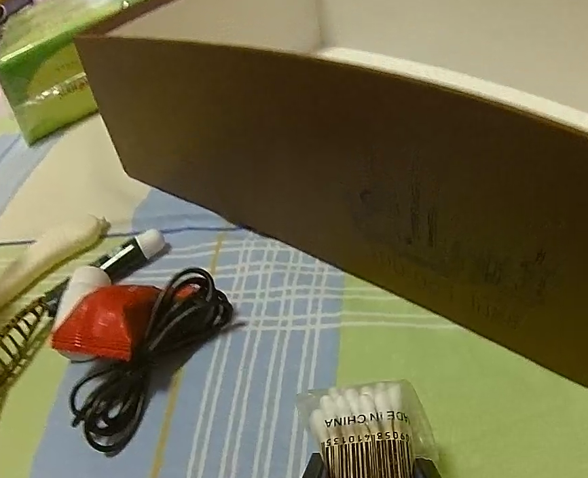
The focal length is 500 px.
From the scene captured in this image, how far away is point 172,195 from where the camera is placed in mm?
348

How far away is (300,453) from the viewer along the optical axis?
0.652 feet

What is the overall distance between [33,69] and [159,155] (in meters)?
0.220

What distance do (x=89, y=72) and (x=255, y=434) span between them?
0.841ft

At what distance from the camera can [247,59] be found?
0.689 ft

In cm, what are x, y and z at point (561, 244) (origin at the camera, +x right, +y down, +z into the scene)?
(9.3, -0.1, 16.2)

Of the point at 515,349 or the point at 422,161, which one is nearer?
the point at 422,161

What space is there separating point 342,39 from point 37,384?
39.8cm

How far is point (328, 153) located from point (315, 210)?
0.041 metres

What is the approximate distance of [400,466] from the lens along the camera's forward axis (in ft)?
0.364

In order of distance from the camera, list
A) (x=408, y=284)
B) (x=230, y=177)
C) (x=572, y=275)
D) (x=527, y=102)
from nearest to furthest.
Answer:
(x=572, y=275) < (x=408, y=284) < (x=230, y=177) < (x=527, y=102)

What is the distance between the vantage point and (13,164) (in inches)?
17.62

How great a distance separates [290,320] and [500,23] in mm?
292

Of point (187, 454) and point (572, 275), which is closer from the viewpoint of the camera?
point (572, 275)

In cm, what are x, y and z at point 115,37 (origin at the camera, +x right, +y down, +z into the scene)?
(-10.5, -12.0, 26.6)

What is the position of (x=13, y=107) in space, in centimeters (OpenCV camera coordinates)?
(-27.4, -14.0, 43.3)

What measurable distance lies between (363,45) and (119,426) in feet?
1.293

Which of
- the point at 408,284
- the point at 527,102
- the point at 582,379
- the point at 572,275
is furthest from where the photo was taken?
the point at 527,102

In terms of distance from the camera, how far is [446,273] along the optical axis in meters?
0.214

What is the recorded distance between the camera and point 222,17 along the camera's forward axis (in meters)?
0.385

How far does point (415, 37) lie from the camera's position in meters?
0.423

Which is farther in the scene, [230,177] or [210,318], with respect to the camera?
[230,177]

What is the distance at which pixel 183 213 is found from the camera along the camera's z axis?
331 mm
